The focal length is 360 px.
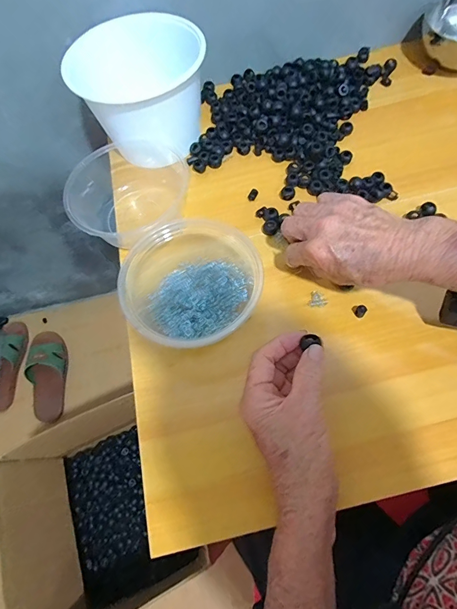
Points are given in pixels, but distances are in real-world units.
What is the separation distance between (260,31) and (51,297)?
781 mm

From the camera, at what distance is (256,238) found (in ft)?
1.429

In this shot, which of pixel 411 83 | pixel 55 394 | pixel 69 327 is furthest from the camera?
pixel 69 327

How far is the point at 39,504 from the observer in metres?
0.624

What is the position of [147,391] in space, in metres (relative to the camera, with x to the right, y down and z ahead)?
(-0.081, 0.087, 0.362)

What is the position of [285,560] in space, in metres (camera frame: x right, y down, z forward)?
(0.038, 0.172, 0.237)

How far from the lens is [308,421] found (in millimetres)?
261

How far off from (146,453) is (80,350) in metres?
0.685

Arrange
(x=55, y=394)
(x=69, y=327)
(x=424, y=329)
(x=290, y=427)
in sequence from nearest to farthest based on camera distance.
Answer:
(x=290, y=427), (x=424, y=329), (x=55, y=394), (x=69, y=327)

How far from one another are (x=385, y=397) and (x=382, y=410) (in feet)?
0.047

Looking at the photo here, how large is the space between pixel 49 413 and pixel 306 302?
717 millimetres

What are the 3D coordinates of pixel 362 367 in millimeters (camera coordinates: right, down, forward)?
(134, 63, 354)

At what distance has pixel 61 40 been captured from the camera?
0.480 m

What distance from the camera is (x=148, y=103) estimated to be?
43.4 centimetres

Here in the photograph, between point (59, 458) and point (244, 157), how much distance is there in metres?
0.646

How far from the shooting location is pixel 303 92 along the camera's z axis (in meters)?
0.501

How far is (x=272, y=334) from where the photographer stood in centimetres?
38.6

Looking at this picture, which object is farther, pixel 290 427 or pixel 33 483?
pixel 33 483

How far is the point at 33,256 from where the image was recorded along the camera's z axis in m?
0.830

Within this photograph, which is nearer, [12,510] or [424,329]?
[424,329]

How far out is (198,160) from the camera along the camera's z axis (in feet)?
1.612

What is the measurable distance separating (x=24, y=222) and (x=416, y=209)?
2.317 ft
